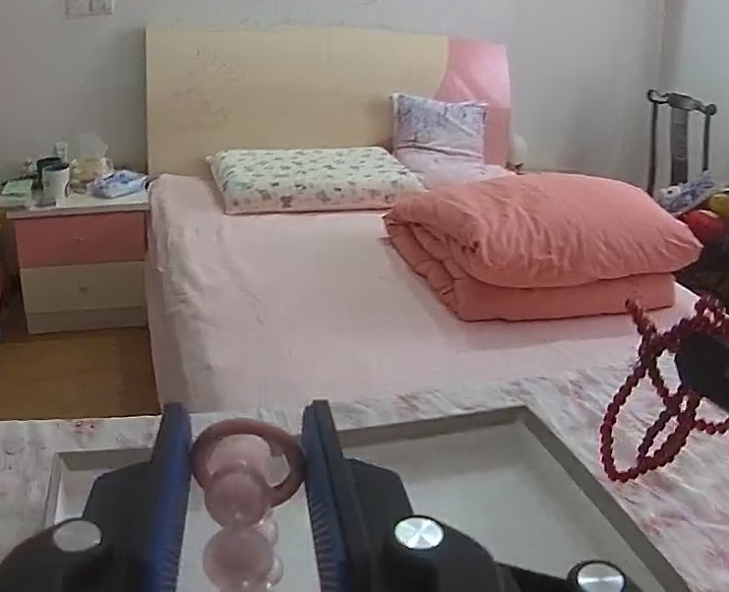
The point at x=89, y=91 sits 191 cm from the camera.
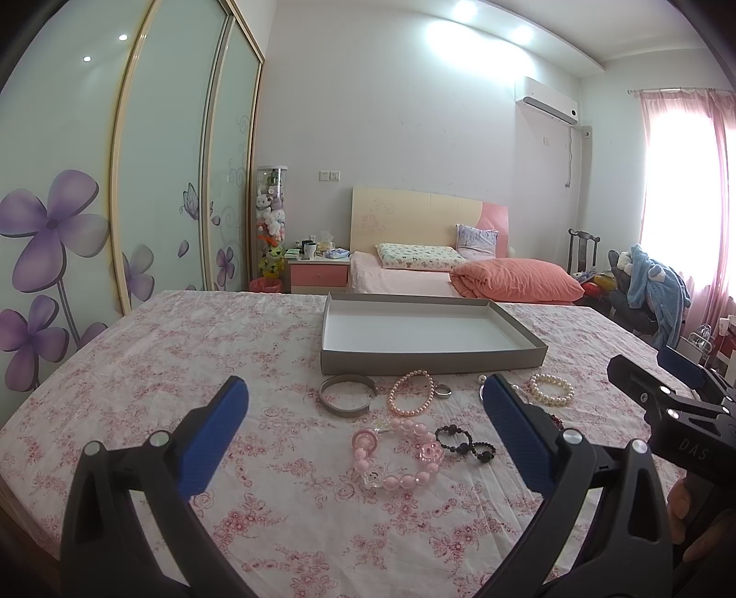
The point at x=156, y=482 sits 4 cm from the camera.
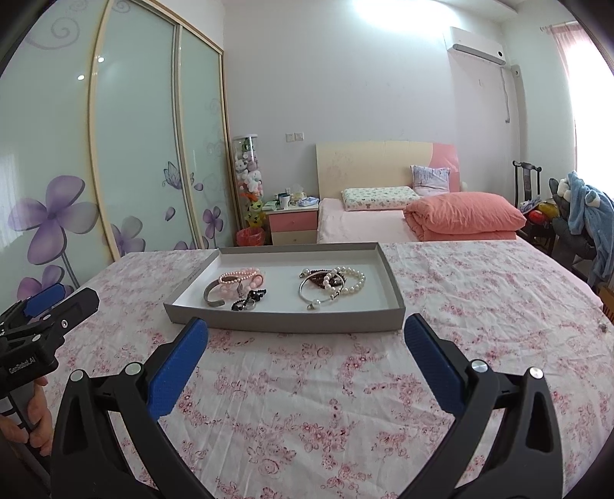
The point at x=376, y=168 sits 211 cm from the camera.
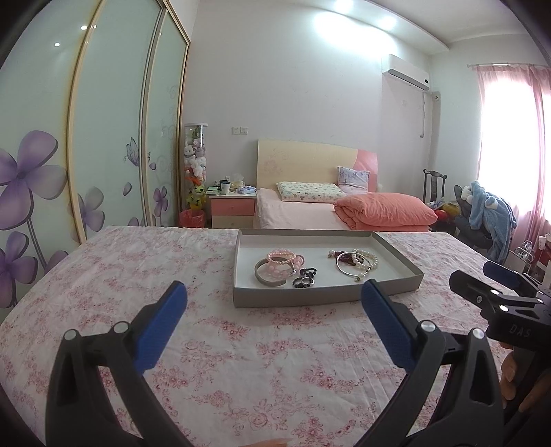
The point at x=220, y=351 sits 20 cm from the camera.
